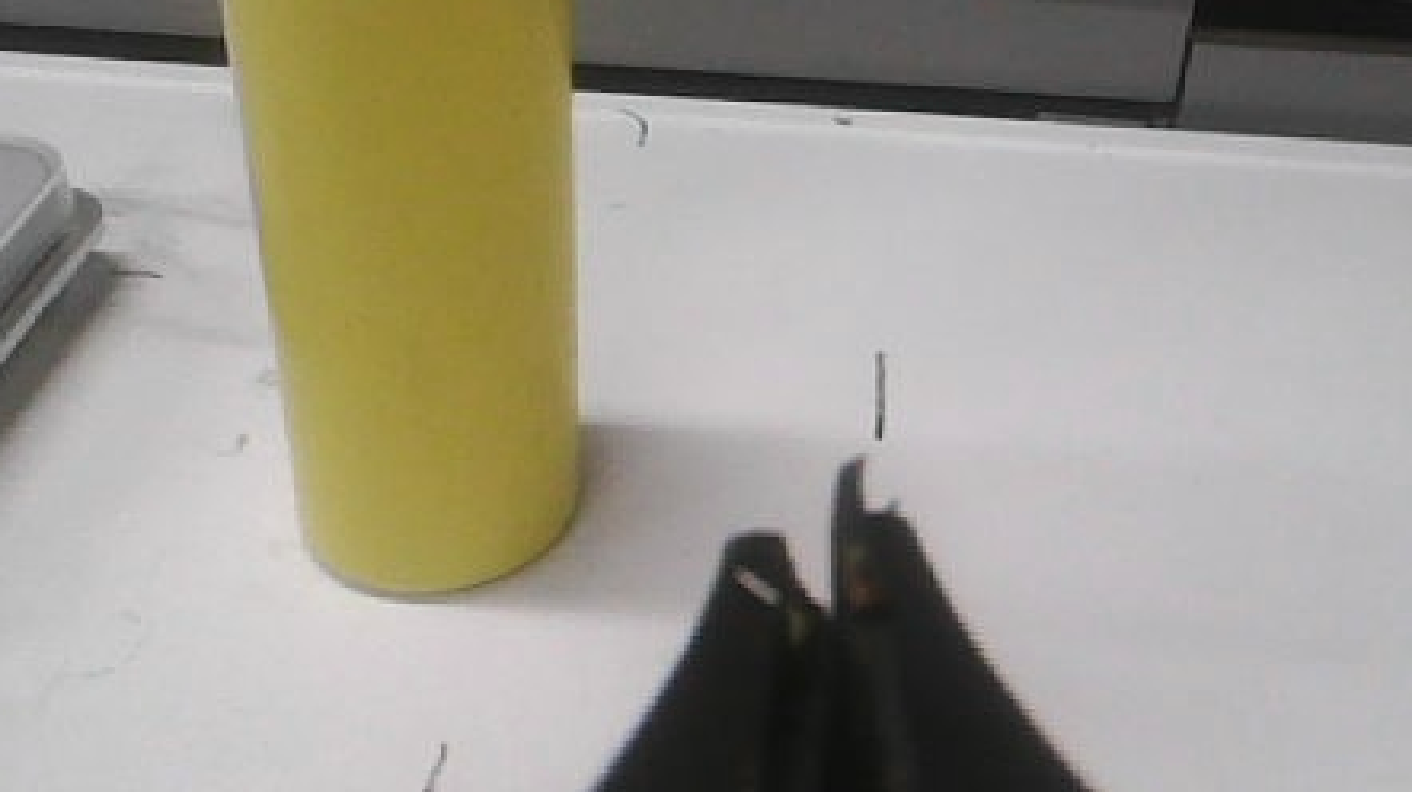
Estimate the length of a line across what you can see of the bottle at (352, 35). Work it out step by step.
Real span ≈ 6.0 cm
Endpoints: (225, 28), (570, 48)
Apparent span = √((570 - 225)² + (48 - 28)²) = 346 px
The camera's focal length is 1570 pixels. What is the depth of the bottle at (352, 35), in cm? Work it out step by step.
Depth = focal length · real span / apparent span = 1570 · 6.0 / 346 = 27.2 cm
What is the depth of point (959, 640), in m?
0.094
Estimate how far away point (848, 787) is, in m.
0.096
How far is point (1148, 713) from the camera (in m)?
0.319
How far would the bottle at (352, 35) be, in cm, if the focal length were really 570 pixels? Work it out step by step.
Depth = focal length · real span / apparent span = 570 · 6.0 / 346 = 9.9 cm
